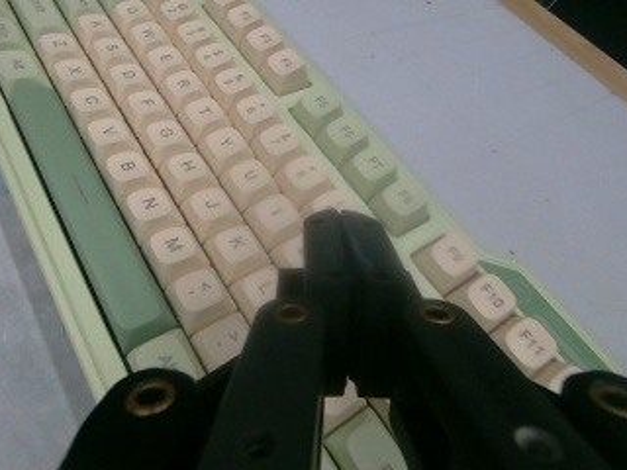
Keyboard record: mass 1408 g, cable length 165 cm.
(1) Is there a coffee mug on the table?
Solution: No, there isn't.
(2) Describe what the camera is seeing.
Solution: A green and cream keyboard lies diagonally across a pale surface, with a long green space bar on the left. Black gripper fingers with brass-coloured fittings reach in from the bottom and cover some of the keys. A strip of wood-coloured edging shows in the top right corner.
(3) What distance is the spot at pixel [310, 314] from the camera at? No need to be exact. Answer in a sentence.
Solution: The spot at pixel [310, 314] lies at roughly 0.07 metres from the camera.
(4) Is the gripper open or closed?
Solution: It's closed.
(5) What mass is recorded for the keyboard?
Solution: 1408 g
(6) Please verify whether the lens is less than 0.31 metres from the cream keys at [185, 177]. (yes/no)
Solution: Yes
